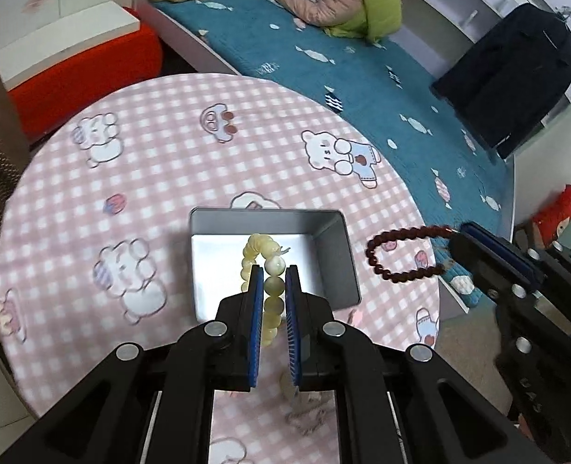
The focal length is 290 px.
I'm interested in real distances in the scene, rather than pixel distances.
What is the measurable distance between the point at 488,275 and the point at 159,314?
0.840 feet

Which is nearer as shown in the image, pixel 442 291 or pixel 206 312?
pixel 206 312

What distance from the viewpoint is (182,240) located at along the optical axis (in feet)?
0.900

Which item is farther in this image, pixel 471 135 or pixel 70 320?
pixel 471 135

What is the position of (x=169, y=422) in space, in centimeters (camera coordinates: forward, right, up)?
(4.8, -2.4, -4.2)

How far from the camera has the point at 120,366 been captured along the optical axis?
0.199 ft

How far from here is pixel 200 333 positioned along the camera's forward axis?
79mm

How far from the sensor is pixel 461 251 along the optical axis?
12.9 cm

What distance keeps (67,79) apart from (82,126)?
79.8 cm

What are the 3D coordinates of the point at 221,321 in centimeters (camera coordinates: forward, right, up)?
(8.4, -2.0, -2.8)

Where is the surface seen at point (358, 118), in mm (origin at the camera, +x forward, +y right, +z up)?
(899, 254, 382)

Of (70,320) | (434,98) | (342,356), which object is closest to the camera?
(342,356)

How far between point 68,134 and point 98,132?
43 mm

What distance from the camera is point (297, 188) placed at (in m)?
0.347

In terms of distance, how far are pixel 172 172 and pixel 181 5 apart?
1059 mm

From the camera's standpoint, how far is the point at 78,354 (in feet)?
0.636

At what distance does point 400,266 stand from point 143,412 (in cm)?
35.8

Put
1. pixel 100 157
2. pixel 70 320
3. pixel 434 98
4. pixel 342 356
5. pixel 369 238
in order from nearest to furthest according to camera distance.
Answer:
pixel 342 356 < pixel 70 320 < pixel 100 157 < pixel 369 238 < pixel 434 98

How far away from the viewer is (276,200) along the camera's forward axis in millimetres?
330

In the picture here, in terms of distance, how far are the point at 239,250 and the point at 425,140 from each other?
3.361 ft

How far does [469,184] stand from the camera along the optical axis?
1.013m

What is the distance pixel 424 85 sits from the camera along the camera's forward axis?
4.108 feet

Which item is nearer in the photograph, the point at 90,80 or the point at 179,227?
the point at 179,227
